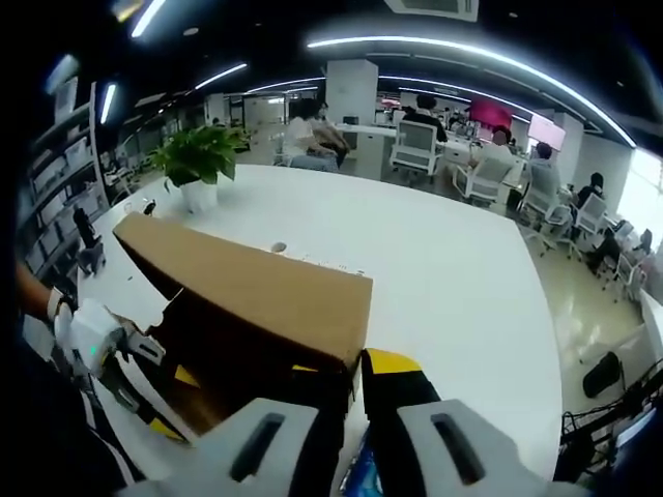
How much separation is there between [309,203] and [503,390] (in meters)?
0.75

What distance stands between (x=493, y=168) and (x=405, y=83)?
10.261 feet

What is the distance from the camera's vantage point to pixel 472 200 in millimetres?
2184

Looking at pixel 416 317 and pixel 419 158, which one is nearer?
pixel 416 317

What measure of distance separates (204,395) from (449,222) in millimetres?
760

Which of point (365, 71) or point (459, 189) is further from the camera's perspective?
point (365, 71)

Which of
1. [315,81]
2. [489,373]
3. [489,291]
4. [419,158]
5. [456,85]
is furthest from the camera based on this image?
[315,81]

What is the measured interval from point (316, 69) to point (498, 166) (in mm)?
4184

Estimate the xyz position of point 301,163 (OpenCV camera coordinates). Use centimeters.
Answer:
(-42.3, -91.0, 204.2)

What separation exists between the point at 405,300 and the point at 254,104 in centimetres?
569.1

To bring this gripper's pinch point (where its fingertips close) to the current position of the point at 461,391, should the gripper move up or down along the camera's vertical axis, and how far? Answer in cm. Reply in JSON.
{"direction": "down", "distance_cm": 15.9}

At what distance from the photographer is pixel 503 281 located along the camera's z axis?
441 millimetres

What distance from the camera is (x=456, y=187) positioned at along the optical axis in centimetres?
229.8

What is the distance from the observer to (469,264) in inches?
19.36

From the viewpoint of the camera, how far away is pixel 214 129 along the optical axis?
0.54 m

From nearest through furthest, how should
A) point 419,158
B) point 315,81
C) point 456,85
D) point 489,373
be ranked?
point 489,373
point 419,158
point 456,85
point 315,81

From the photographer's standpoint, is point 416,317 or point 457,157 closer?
point 416,317

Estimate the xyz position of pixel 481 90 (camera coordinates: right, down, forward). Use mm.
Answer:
(2784, -3305, 2818)

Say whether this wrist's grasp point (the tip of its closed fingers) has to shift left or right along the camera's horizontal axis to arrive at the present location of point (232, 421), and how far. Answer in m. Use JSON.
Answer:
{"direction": "left", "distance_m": 0.045}

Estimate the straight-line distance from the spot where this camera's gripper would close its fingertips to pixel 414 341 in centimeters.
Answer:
25.0

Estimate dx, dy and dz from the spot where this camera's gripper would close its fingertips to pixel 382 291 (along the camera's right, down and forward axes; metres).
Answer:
(0.065, 0.020, 0.295)

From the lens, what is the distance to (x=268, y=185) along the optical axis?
87.4cm

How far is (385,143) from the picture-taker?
2667 millimetres

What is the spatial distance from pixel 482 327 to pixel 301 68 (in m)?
5.40

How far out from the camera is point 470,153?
7.142 feet

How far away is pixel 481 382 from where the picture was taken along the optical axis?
10.08 inches

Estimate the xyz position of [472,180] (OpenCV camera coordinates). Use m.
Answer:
(1.365, -0.769, 1.931)
